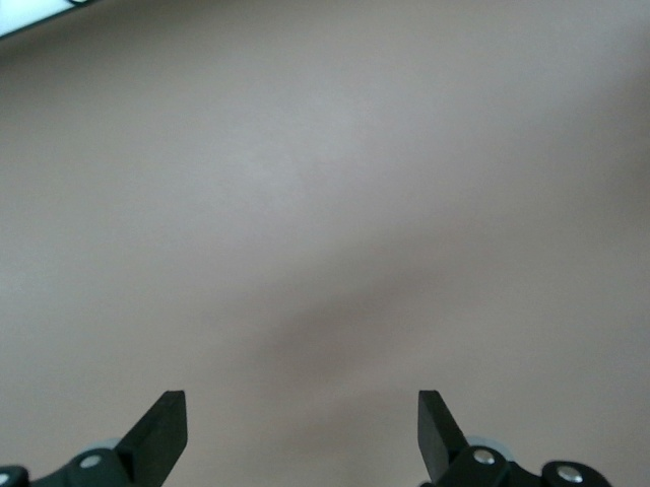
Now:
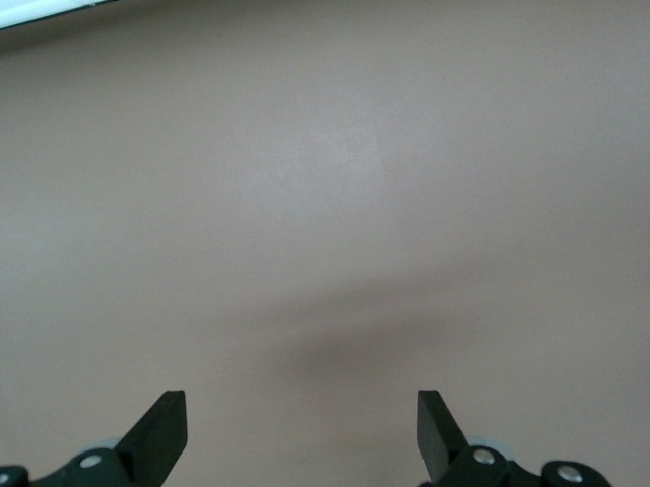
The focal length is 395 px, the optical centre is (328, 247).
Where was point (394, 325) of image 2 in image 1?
[337, 329]
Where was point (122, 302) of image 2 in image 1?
[62, 358]
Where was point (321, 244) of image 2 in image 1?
[251, 264]
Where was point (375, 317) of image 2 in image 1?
[317, 324]
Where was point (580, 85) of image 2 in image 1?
[473, 68]
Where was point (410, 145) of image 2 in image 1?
[320, 152]
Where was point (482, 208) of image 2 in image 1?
[401, 202]
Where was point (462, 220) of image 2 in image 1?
[384, 217]
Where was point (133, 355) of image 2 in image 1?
[85, 407]
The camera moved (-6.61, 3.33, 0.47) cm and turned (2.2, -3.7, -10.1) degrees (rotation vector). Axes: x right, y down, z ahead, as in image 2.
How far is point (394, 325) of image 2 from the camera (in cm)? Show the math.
Same point in image 1: (337, 329)
Lens distortion: small
Corrected for the turn = (337, 329) rotated by (-2.2, 3.7, 10.1) degrees = (347, 348)
Shift in x = 347 - 394 = -47 px
Pixels from centre = 347 - 328 = 19 px
Depth = (focal length · move right - pixels from centre · move ahead) / shift = (395 · (-6.61) - 19 · 0.47) / (-47) = (-2610.95 - 8.93) / (-47) = -2619.88 / (-47) = 55.7 cm
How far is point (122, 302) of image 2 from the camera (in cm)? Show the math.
Same point in image 1: (62, 358)
Lens distortion: small
Corrected for the turn = (62, 358) rotated by (-2.2, 3.7, 10.1) degrees = (79, 325)
Shift in x = 79 - 122 = -43 px
Pixels from centre = 79 - 328 = -249 px
Depth = (focal length · move right - pixels from centre · move ahead) / shift = (395 · (-6.61) - (-249) · 0.47) / (-43) = (-2610.95 - (-117.03)) / (-43) = -2493.92 / (-43) = 58.0 cm
